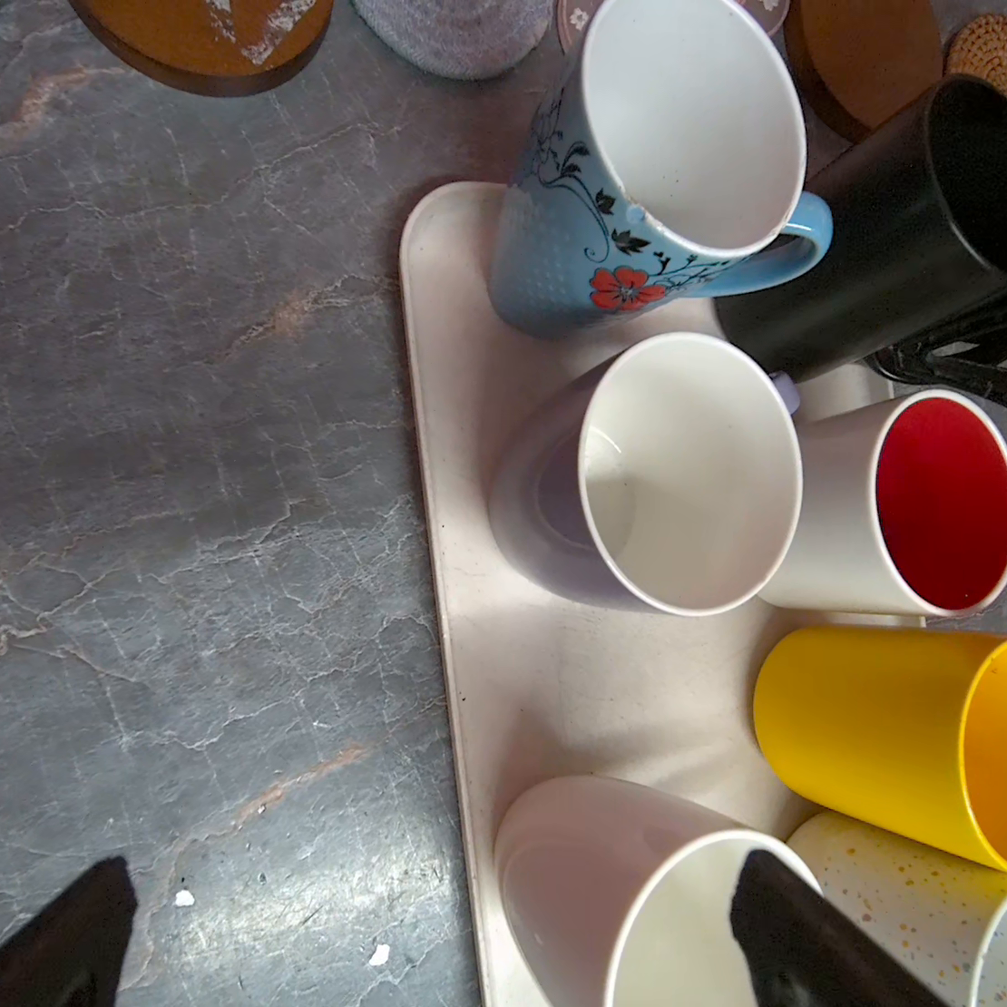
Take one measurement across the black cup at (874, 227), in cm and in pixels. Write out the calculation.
Physical size ≈ 7.4 cm
Edge pixels: (828, 165), (942, 318)
Apparent size = sqrt((942 - 828)^2 + (318 - 165)^2) = 191 px
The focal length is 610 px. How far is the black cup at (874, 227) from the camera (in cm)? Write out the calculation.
Distance from the camera = focal length * physical size / apparent size = 610 * 7.4 / 191 = 23.6 cm
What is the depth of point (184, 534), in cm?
23.3
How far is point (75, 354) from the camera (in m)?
0.23
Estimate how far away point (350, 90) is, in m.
0.26
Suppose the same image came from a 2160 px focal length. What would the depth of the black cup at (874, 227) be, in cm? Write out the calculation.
Distance from the camera = focal length * physical size / apparent size = 2160 * 7.4 / 191 = 83.7 cm
